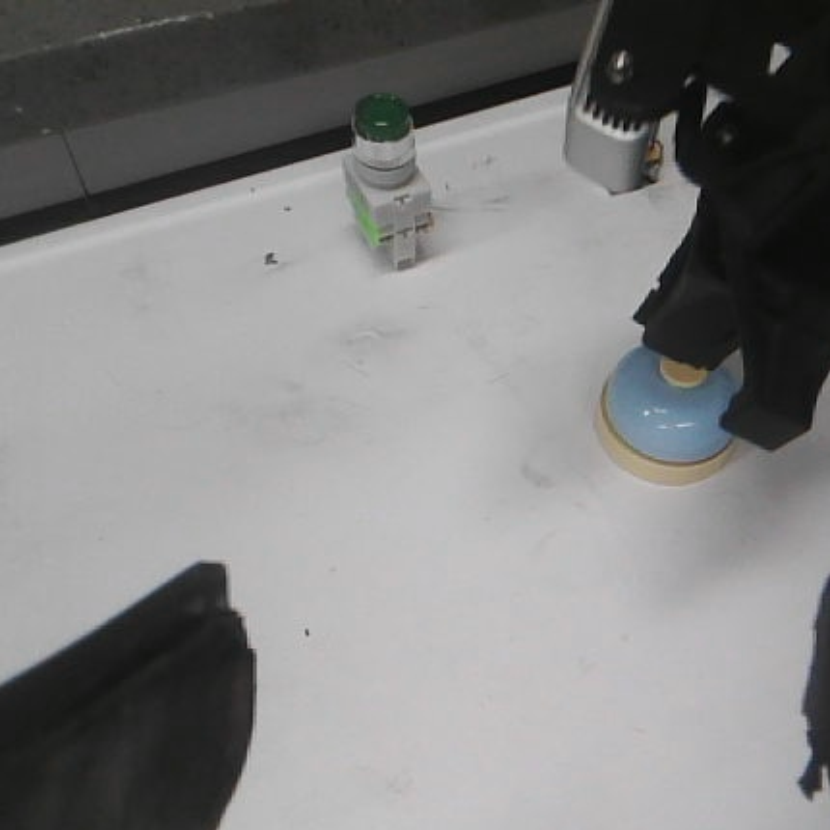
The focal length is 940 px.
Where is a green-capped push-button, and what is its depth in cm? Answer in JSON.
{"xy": [383, 116], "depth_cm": 40.0}
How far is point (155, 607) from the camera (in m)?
0.09
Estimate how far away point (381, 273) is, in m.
0.46
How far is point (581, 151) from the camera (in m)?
0.27
